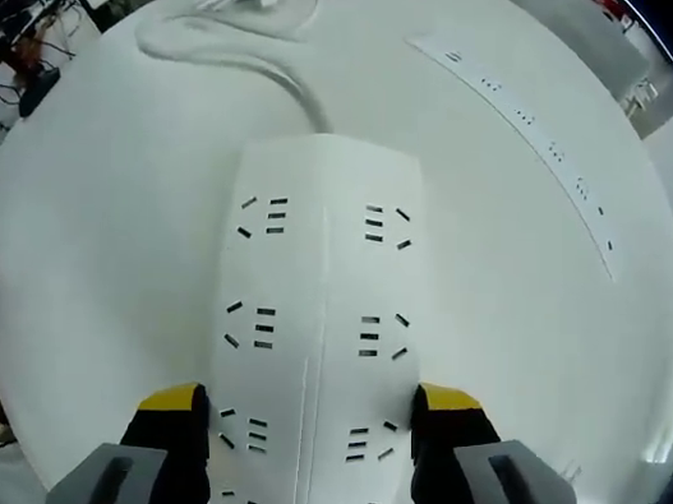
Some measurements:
Question: Which sits in front relative to the camera, the spot at pixel <282, 229> or the spot at pixel <193, 248>? Use a full sentence.
Answer: Between the spot at pixel <282, 229> and the spot at pixel <193, 248>, the one more in the foreground is the spot at pixel <282, 229>.

Question: Measure the spot at pixel <378, 322> to the spot at pixel <273, 379>, straight line. (Unit: inches) Use a full sentence.
Answer: As the crow flies, the spot at pixel <378, 322> to the spot at pixel <273, 379> is 2 inches.

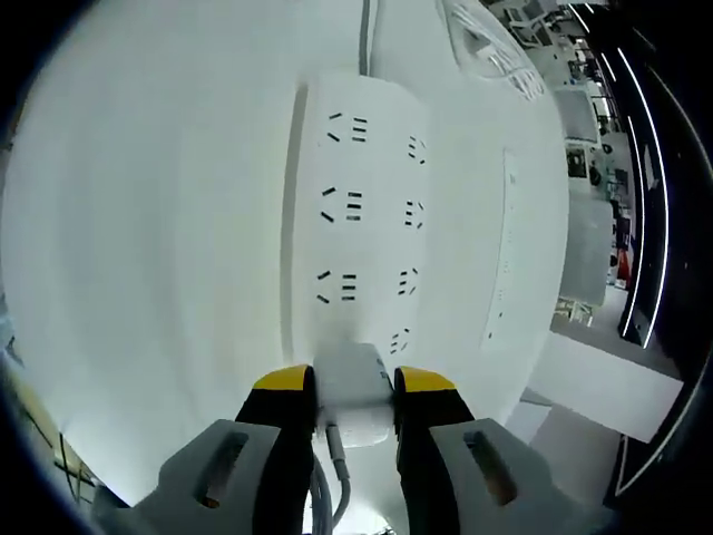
Question: Which sits in front relative to the camera, the spot at pixel <515, 284> or the spot at pixel <353, 182>? Use a full sentence.
Answer: Between the spot at pixel <515, 284> and the spot at pixel <353, 182>, the one more in the foreground is the spot at pixel <353, 182>.

Question: Measure the spot at pixel <169, 154> to the spot at pixel <461, 234>, straight line. (Unit: inches) Use a full sentence.
Answer: As the crow flies, the spot at pixel <169, 154> to the spot at pixel <461, 234> is 10 inches.

